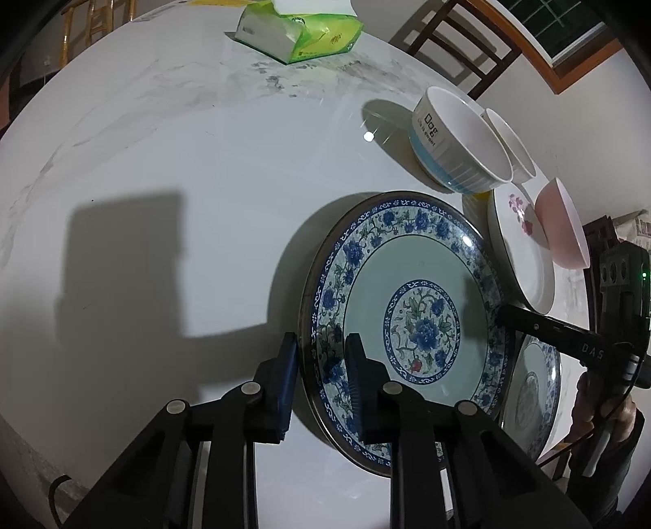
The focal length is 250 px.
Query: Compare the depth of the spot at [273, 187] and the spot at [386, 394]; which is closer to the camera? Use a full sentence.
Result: Of the two, the spot at [273, 187] and the spot at [386, 394], the one nearest the camera is the spot at [386, 394].
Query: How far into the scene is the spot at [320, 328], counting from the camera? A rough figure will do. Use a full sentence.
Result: From where the picture was taken, the spot at [320, 328] is about 0.12 m away.
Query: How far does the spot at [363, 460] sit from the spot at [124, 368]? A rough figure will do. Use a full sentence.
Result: Measured in 3D, the distance from the spot at [124, 368] to the spot at [363, 460] is 0.14 m.
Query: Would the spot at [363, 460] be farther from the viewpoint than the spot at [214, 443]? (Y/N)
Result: Y
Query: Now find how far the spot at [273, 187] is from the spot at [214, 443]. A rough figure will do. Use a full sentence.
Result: From the spot at [214, 443] to the spot at [273, 187] it is 0.14 m.
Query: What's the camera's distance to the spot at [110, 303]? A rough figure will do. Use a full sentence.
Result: The z-distance from the camera to the spot at [110, 303] is 0.10 m.
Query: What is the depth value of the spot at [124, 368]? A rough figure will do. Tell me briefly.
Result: The depth at the spot at [124, 368] is 0.09 m.
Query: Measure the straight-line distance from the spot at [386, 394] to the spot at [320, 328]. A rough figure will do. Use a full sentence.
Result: The real-world distance between the spot at [386, 394] and the spot at [320, 328] is approximately 0.05 m.
